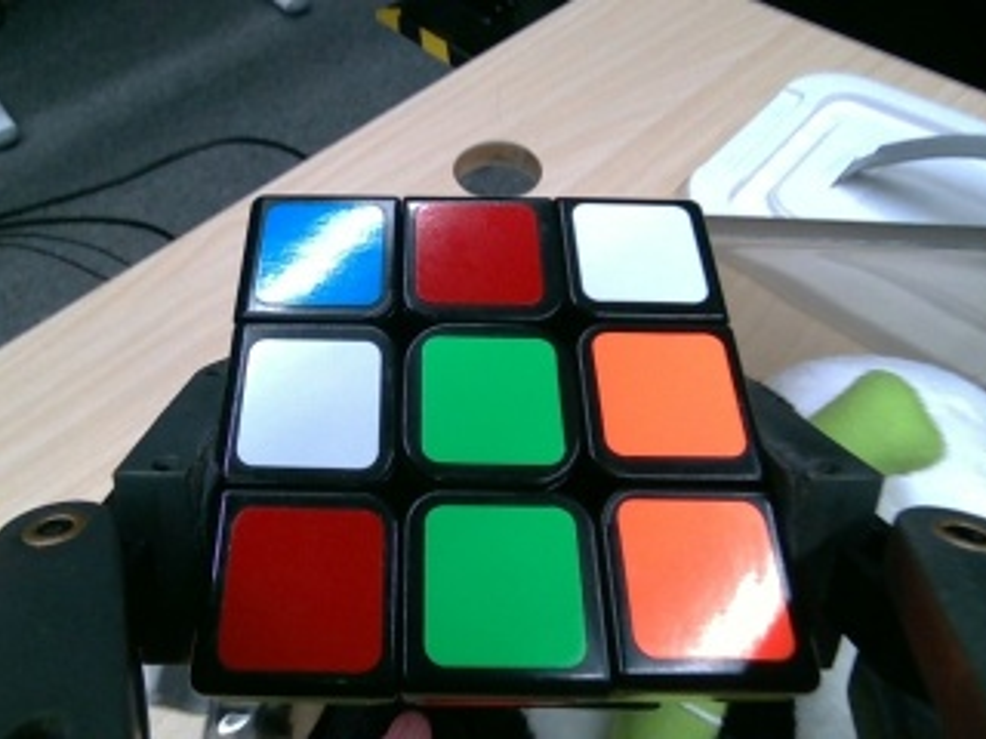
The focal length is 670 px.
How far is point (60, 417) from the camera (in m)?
0.307
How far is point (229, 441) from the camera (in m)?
0.076
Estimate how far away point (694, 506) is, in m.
0.072
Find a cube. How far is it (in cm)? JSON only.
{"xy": [491, 441], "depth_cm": 7.5}
